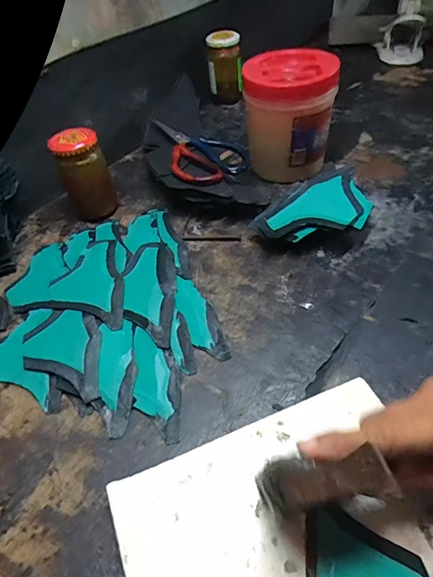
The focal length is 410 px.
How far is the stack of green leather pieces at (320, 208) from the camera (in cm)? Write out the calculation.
Opposite edges: (258, 233), (350, 170)
Actual size ≈ 13.8 cm
Size in pixels = √((350 - 258)² + (233 - 170)²) = 112 px
Distance from the camera = focal length · actual size / size in pixels = 410 · 13.8 / 112 = 50.5 cm
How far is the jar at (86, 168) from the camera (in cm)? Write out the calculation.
Opposite edges: (67, 128), (104, 219)
Actual size ≈ 13.0 cm
Size in pixels = √((104 - 67)² + (219 - 128)²) = 98 px
Distance from the camera = focal length · actual size / size in pixels = 410 · 13.0 / 98 = 54.4 cm
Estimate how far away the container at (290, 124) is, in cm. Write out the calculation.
Opposite edges: (291, 48), (290, 183)
Actual size ≈ 18.6 cm
Size in pixels = √((291 - 290)² + (183 - 48)²) = 135 px
Distance from the camera = focal length · actual size / size in pixels = 410 · 18.6 / 135 = 56.5 cm
